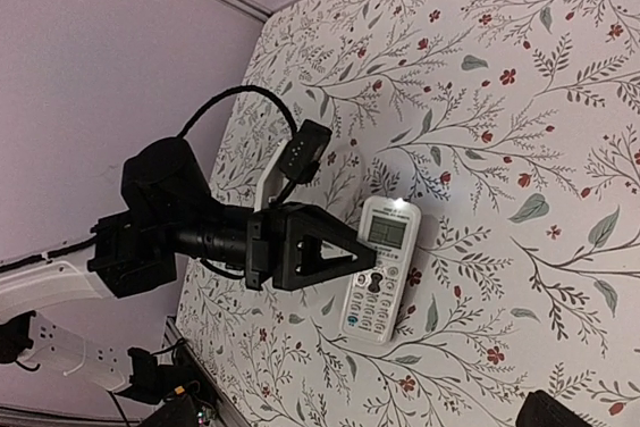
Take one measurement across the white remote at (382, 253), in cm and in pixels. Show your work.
True size ≈ 13.0 cm
Edges: (364, 338), (395, 199)
Size in pixels = √((395 - 364)² + (338 - 199)²) = 142 px
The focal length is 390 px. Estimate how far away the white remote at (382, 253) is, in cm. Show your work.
Depth = focal length × true size / size in pixels = 390 × 13.0 / 142 = 35.7 cm
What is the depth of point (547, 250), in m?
0.26
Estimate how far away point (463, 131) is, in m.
0.34
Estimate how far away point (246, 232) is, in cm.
30.5
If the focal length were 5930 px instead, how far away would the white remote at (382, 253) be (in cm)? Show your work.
Depth = focal length × true size / size in pixels = 5930 × 13.0 / 142 = 542.9 cm
